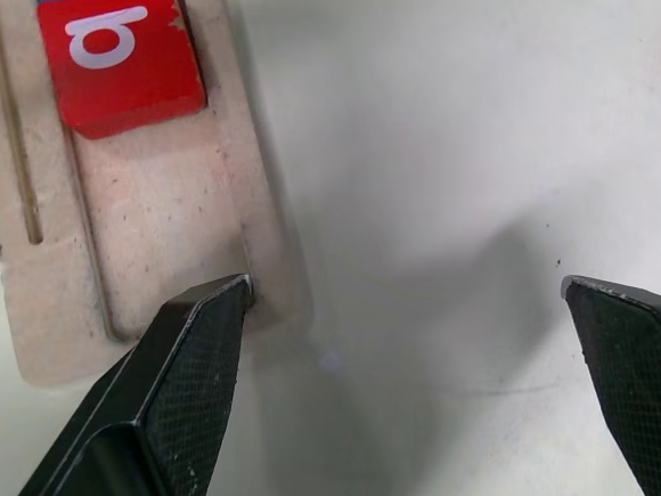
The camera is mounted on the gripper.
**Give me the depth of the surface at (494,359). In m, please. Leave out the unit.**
0.123

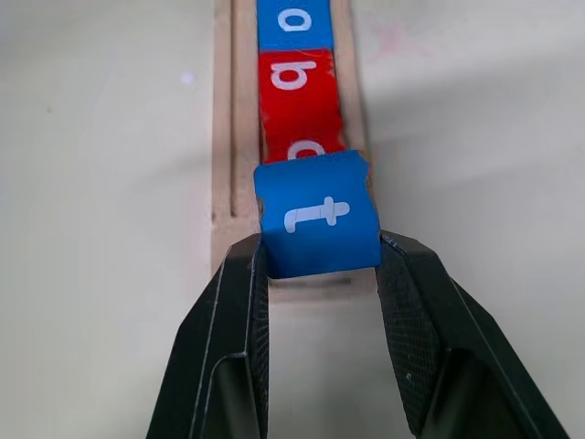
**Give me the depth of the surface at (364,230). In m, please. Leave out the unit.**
0.090

